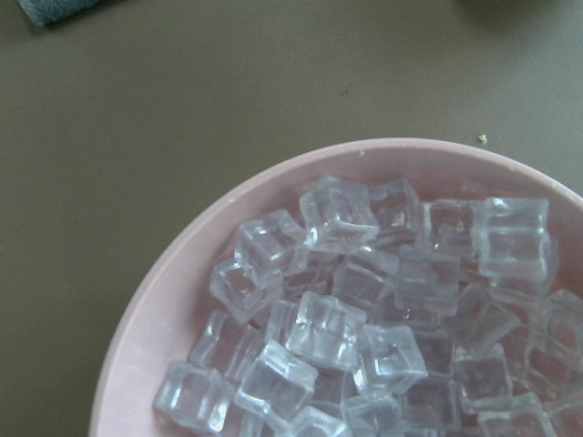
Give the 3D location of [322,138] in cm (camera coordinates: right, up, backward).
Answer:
(1.8, 4.6, -24.9)

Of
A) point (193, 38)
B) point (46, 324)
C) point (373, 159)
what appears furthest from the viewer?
point (193, 38)

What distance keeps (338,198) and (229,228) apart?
4.3 centimetres

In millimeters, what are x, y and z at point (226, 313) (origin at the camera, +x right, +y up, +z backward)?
(-30, -43, -189)

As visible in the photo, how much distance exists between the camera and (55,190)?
0.798 feet

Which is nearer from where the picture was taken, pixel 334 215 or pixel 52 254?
pixel 334 215

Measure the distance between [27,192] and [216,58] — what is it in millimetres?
135

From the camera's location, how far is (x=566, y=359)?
16.5 centimetres

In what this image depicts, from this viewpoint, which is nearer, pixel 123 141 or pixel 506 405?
pixel 506 405

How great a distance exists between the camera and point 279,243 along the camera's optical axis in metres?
0.170

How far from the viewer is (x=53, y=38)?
25.5cm

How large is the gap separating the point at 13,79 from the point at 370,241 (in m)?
0.234

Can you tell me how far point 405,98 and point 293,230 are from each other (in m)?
0.131

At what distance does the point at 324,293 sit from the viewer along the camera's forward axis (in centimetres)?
17.9

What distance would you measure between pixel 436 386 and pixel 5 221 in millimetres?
244

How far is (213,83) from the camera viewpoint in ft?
0.828

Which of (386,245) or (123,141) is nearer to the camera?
(386,245)

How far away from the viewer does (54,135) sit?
247 mm

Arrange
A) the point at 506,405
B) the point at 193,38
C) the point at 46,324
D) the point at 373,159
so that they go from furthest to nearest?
the point at 193,38, the point at 46,324, the point at 506,405, the point at 373,159

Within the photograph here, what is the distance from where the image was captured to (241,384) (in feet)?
0.551

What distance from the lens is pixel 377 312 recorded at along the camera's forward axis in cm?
17.7

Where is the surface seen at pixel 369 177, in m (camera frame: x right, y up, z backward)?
(0.029, 0.015, -0.161)

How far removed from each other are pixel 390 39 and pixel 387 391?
0.655ft
